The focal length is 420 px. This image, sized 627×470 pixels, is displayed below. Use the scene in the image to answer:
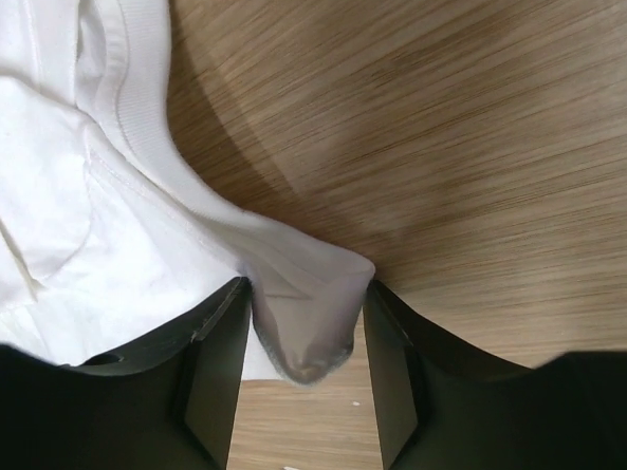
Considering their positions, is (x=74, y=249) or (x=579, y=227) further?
(x=74, y=249)

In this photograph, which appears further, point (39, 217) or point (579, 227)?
point (39, 217)

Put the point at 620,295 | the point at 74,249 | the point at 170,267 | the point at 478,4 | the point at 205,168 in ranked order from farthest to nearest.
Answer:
the point at 74,249
the point at 170,267
the point at 205,168
the point at 620,295
the point at 478,4

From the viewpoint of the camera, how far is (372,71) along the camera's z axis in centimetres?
11.0

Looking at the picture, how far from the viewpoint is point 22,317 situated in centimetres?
26.5

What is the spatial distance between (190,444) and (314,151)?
0.287 ft

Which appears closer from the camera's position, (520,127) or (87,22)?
(520,127)

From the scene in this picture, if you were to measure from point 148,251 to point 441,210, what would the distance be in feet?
0.40

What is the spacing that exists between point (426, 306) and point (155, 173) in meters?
0.11

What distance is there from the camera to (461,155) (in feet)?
0.37

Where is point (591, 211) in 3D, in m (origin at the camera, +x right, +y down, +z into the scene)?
(0.073, -0.006, 0.107)

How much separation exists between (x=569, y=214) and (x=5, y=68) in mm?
195

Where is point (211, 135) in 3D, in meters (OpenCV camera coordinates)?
(-0.035, -0.034, 0.143)

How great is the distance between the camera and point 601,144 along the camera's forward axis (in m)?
0.10

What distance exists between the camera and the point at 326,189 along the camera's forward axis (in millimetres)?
136

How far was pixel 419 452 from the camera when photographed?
0.07 m

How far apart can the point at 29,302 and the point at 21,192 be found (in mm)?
88

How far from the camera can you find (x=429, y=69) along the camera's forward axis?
0.10m

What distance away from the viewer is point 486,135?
10.7cm

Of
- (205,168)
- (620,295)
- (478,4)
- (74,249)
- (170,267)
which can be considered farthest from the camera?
(74,249)

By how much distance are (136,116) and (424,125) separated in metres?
0.10

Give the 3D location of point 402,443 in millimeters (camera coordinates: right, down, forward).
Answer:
(18, 43, 84)

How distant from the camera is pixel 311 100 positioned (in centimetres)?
12.1
